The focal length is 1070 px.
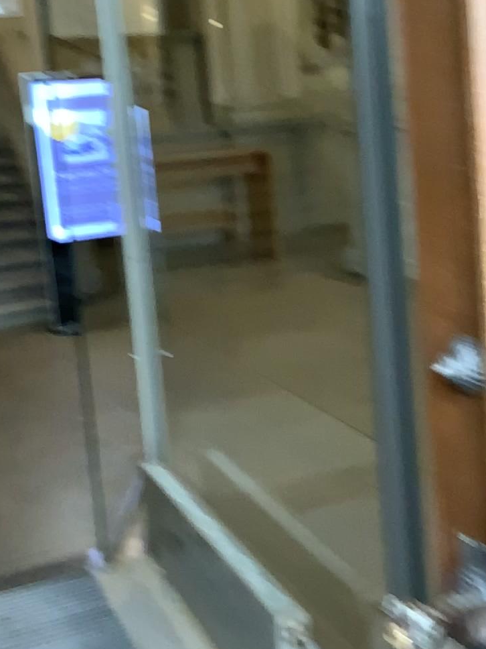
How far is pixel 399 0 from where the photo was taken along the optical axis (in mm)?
1121

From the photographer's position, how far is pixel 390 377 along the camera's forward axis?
1922 millimetres

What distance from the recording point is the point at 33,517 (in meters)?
4.25

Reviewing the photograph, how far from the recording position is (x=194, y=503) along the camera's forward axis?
3198 mm

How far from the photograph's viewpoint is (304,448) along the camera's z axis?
4.81 meters

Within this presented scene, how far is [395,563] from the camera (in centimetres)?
194

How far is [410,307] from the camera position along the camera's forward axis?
5.48 feet

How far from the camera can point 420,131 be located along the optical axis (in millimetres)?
1089
